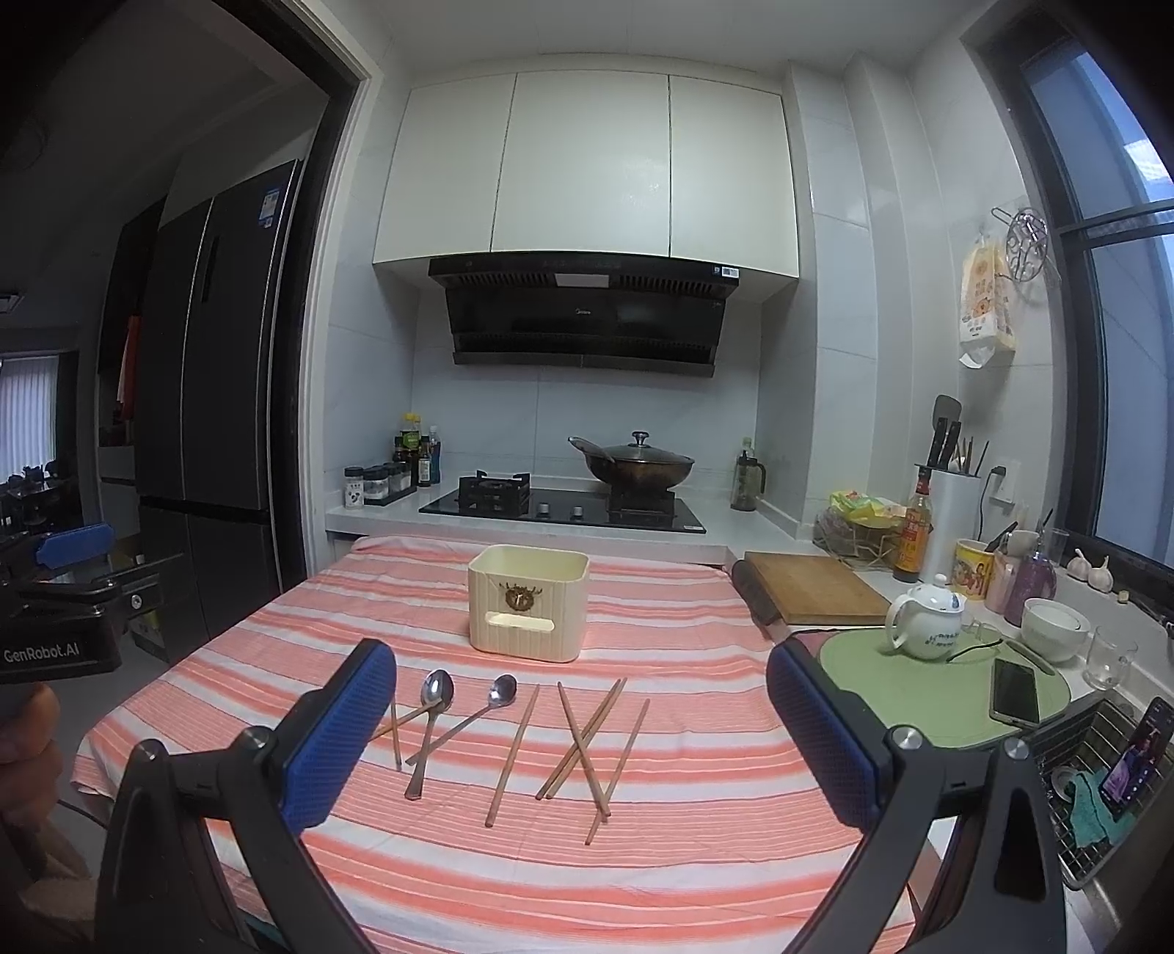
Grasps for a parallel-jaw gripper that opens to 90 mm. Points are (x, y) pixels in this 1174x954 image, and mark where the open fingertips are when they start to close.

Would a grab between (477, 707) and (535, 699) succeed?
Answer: No

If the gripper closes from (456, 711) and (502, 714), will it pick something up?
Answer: No

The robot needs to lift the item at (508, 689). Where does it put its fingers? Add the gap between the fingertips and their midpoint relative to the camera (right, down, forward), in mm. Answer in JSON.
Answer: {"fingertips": [[481, 694], [525, 694]], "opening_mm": 54, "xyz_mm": [-93, 229, 514]}

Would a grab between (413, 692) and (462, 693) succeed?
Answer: Yes

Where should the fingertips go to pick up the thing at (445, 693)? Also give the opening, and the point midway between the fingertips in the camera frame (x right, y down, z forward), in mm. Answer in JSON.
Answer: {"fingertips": [[413, 694], [462, 691]], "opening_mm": 60, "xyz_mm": [-172, 227, 498]}

